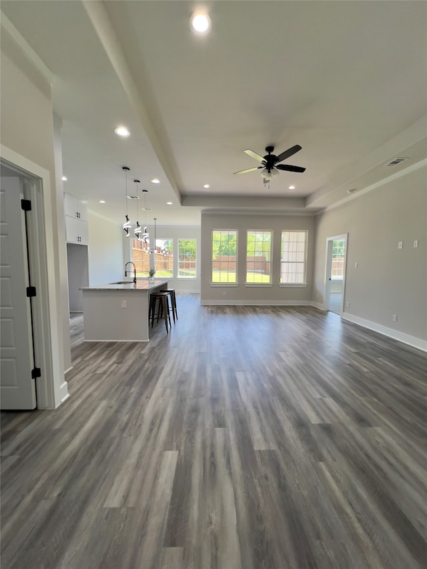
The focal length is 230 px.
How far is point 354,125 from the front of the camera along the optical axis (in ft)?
10.5

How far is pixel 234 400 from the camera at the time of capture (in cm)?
230

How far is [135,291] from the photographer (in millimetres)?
3959

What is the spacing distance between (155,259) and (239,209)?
15.6 feet

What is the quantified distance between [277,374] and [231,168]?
3903 millimetres

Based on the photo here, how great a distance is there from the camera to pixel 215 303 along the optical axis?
765 centimetres

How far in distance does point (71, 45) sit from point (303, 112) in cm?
250

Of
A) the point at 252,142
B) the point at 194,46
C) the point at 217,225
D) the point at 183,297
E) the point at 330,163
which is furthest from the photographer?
the point at 183,297

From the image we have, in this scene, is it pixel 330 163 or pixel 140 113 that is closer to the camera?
pixel 140 113

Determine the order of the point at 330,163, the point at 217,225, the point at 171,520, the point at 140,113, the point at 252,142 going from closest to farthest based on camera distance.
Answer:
the point at 171,520
the point at 140,113
the point at 252,142
the point at 330,163
the point at 217,225

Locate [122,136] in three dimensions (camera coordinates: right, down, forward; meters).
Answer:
(-1.14, -1.85, 2.92)

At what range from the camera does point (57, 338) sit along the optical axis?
2221 millimetres

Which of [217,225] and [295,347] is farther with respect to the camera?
[217,225]

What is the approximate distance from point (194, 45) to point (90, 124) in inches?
57.4

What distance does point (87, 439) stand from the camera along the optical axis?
1773 mm

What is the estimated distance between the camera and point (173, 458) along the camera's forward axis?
5.26ft

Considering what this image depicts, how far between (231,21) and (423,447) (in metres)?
3.51

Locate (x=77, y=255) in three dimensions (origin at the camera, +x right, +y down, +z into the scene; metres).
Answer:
(-3.65, -0.77, 6.28)

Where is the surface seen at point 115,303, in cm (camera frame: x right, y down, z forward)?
(-169, 32, 401)

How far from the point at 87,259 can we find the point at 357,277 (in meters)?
6.85

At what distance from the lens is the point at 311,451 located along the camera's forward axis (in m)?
1.67

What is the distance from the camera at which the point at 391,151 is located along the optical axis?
3.53m

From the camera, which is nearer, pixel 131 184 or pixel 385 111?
pixel 385 111
